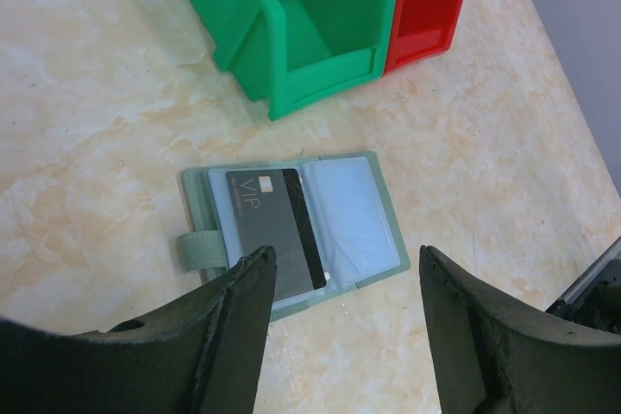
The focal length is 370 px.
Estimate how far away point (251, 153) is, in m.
0.259
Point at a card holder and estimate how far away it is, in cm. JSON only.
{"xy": [362, 250], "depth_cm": 27.9}
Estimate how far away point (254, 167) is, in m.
0.250
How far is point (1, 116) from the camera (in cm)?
18.6
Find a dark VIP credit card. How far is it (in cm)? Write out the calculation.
Pixel: (266, 190)
Edges: (260, 170), (292, 296)
Apparent size = √((292 − 260)² + (296 − 170)²) = 130 px
True size ≈ 8.4 cm
Depth = focal length × true size ÷ apparent size = 370 × 8.4 ÷ 130 = 23.9 cm
